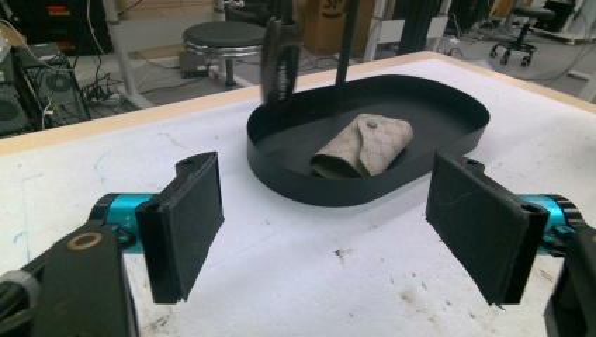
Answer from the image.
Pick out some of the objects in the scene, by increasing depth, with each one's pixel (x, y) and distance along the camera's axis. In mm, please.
black oval tray: [280, 142], 319 mm
black round stool: [229, 41], 1005 mm
black computer tower: [18, 110], 1067 mm
black computer tower: [47, 68], 1199 mm
cardboard box: [324, 24], 2453 mm

